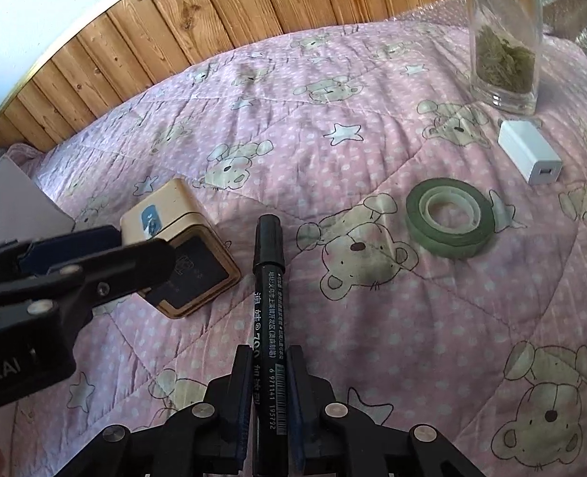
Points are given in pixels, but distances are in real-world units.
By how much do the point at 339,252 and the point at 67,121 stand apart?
75.3 cm

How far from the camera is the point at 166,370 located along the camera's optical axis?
132 millimetres

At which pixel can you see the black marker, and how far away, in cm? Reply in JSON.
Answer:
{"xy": [268, 298], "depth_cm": 12.6}

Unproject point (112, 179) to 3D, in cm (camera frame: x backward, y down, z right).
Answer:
(-28.5, -7.4, -20.4)

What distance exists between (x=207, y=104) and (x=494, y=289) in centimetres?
33.7

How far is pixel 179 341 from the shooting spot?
14.1cm

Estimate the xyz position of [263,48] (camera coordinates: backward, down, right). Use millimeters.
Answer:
(-400, -311, -39)

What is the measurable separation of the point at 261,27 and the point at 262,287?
18.98 inches

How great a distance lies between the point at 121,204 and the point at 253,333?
19.9cm

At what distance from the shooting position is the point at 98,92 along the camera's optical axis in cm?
47.8

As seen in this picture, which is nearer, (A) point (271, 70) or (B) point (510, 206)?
(B) point (510, 206)

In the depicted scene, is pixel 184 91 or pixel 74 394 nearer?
pixel 74 394

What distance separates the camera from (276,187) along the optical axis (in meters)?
0.189

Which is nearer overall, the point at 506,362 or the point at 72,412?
the point at 506,362

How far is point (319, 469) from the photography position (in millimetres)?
58

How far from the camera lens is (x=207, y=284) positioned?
0.468 ft

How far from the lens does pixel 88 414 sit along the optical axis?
0.405 ft

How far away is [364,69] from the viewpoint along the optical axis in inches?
10.63
